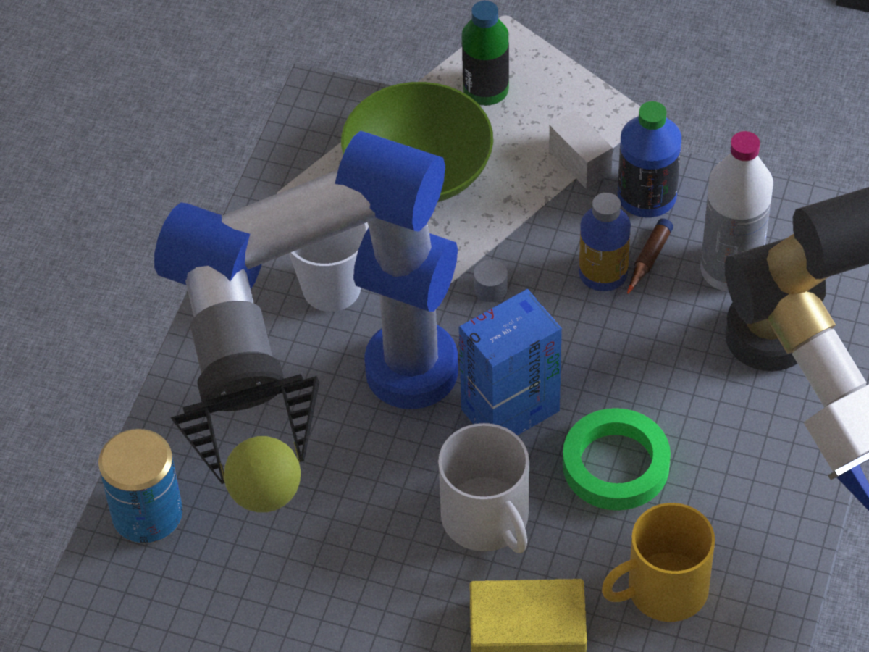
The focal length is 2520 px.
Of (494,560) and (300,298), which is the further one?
(300,298)

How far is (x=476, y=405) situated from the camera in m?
2.638

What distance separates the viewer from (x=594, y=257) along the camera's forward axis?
2.731 m

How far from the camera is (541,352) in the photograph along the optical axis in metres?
2.572

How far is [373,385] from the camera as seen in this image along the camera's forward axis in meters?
2.687

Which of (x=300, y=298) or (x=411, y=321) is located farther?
(x=300, y=298)

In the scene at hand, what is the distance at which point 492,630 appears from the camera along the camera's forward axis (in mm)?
2485

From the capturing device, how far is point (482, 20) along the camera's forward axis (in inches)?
111.71

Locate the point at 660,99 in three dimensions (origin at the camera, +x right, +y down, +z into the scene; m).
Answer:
(0.369, -0.370, 4.115)

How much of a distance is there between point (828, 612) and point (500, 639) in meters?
1.179

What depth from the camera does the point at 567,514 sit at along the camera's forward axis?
2.608 m

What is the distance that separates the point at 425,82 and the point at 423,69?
1.285m

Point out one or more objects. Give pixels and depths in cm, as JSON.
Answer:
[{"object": "marker", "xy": [650, 251], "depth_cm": 278.4}, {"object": "cylinder", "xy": [490, 280], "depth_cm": 275.2}]

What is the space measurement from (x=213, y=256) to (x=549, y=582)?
0.473 m

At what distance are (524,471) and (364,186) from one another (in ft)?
1.131

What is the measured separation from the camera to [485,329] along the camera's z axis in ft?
8.405

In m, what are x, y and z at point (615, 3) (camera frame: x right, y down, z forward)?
(0.306, -0.542, 4.242)

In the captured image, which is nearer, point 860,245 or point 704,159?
point 860,245
